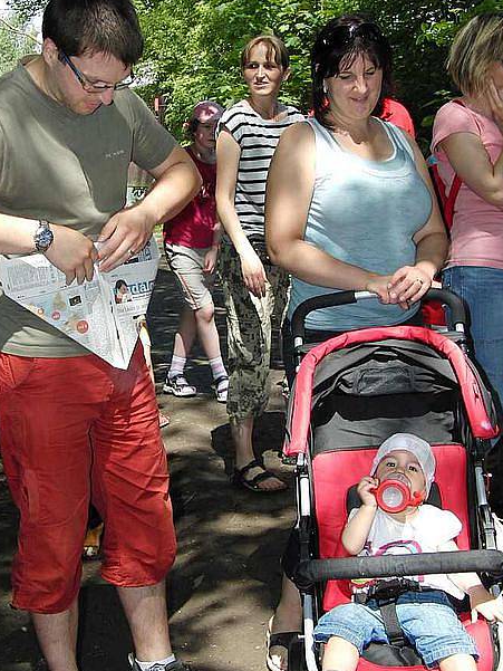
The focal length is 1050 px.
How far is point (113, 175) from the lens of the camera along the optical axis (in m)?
3.31

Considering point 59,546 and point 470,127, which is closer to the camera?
point 59,546

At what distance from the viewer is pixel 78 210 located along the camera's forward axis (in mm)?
3210

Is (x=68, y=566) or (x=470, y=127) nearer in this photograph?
(x=68, y=566)

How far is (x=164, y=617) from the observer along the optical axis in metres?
3.63

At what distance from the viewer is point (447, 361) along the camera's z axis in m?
3.45

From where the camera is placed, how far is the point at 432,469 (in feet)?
11.2

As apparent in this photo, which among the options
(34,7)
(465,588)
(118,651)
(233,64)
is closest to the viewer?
(465,588)

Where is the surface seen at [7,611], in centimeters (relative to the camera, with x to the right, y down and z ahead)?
(-107, 120, 455)

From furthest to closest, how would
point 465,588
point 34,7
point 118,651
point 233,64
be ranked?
point 34,7, point 233,64, point 118,651, point 465,588

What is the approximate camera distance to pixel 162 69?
31256 millimetres

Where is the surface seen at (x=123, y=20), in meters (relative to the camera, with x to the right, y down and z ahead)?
(-0.37, -0.90, 3.00)

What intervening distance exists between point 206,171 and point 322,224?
3861mm

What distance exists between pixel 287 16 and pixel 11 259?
531 inches

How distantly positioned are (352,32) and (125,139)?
2.84 ft

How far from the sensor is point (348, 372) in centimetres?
351

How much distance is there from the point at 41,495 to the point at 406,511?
1145 millimetres

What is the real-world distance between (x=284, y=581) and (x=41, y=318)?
1.36 meters

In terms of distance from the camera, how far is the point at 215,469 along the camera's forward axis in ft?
20.4

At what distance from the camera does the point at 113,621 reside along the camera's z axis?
14.4ft

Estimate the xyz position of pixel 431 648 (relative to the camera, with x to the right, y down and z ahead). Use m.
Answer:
(0.50, 0.87, 2.93)

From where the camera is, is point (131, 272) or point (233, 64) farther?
point (233, 64)

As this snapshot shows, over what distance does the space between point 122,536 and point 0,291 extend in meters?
0.92
